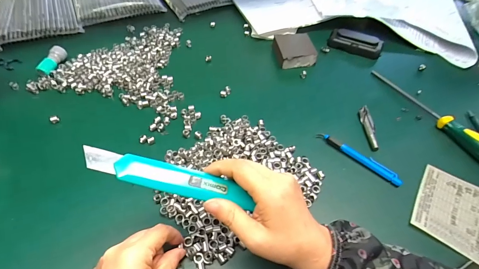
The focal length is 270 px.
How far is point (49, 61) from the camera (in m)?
0.472
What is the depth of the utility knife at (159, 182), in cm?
23.5
